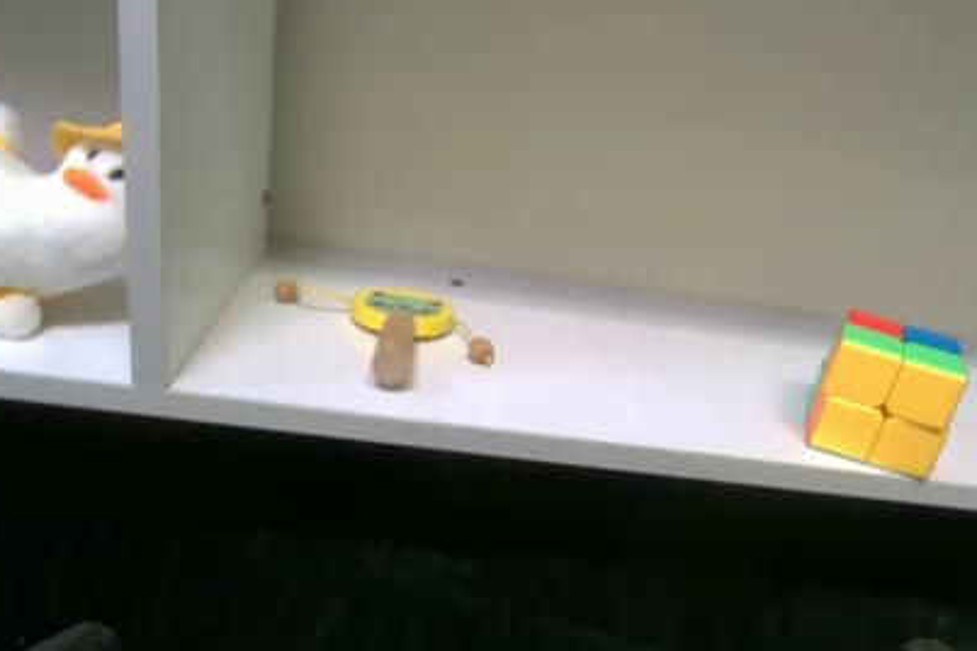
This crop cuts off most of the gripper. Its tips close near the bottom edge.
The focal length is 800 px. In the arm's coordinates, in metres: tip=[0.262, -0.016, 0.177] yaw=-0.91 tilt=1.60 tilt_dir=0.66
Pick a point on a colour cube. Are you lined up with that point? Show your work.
Colour cube: pixel (890, 394)
Spot straight below the gripper: below the picture
Gap right in the picture: about 0.158 m
Gap up in the picture: about 0.211 m
Picture right, in the arm's axes = (cos(yaw), sin(yaw)) = (cos(-0.91), sin(-0.91)) = (0.614, -0.790)
Picture up, in the arm's axes = (-sin(yaw), cos(yaw)) = (0.790, 0.614)
Move = gap right * picture right + gap up * picture up = 0.158 * (0.614, -0.790) + 0.211 * (0.790, 0.614) = (0.264, 0.005) m
Goal = tip + move = (0.262, -0.016) + (0.264, 0.005) = (0.526, -0.011) m
Distance to move = sqrt(0.264^2 + 0.005^2) = 0.264 m
Lined up (within 0.02 m)? 0.264 >= 0.02, so no
